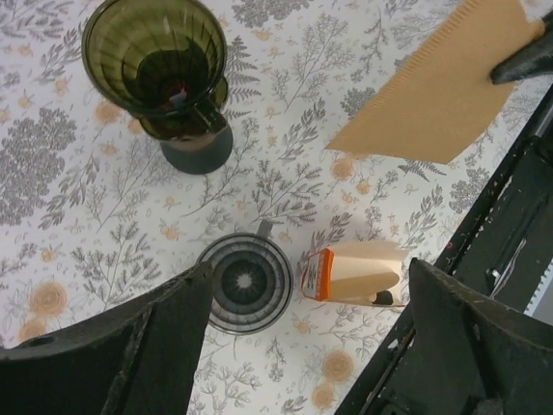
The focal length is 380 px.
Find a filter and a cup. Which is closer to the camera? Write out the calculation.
Filter: at (254, 277), depth ≈ 46.8 cm
Cup: at (152, 43), depth ≈ 32.5 cm
Depths: 32.5 < 46.8
Answer: cup
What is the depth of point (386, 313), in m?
0.494
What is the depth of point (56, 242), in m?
0.449
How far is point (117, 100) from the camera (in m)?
0.277
